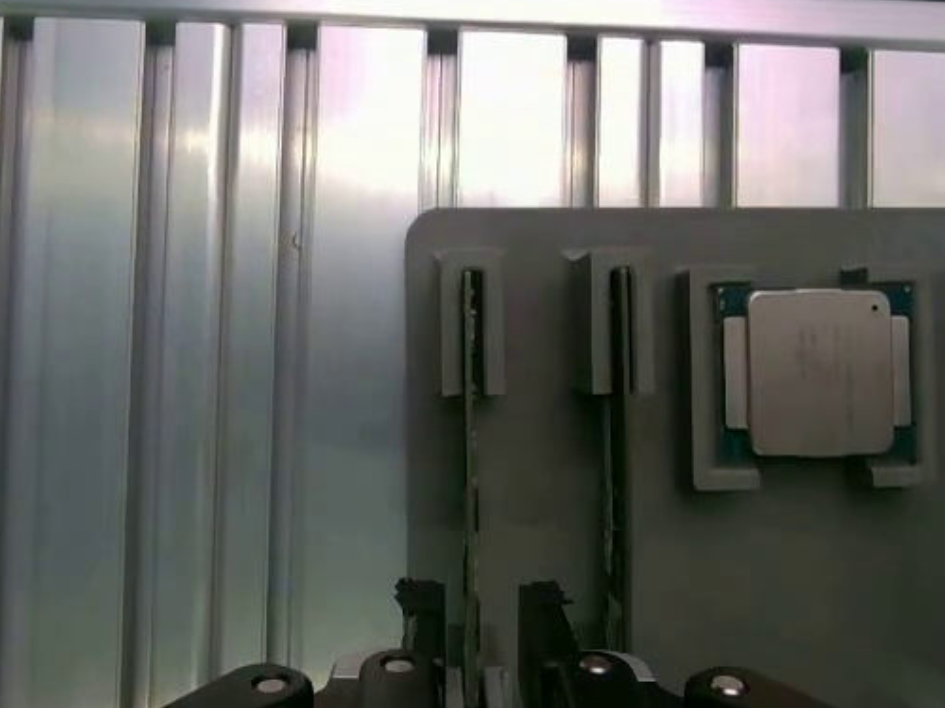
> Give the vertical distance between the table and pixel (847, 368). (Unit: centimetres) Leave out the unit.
2.2
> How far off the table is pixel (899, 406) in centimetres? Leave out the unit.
2.0
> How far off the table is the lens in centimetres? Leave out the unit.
20.8
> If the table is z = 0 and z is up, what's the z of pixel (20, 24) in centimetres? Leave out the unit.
0.0
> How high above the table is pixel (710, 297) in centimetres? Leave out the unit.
1.8
